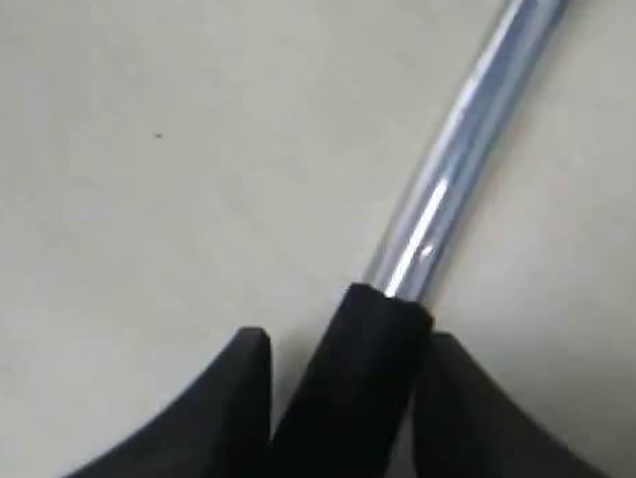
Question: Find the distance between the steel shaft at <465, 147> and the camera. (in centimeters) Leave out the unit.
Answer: 12.5

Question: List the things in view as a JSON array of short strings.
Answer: ["shiny metal rod", "black handle or sleeve", "two dark gripper fingers", "pale surface", "small dark speck"]

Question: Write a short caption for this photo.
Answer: Gripper holding a rod with a black end

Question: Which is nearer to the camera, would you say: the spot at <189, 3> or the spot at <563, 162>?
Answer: spot at <563, 162>

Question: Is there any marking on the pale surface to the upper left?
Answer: Yes, there is a tiny dark speck on the otherwise plain, pale surface.

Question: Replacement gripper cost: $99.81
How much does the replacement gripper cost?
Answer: The replacement gripper costs $99.81.

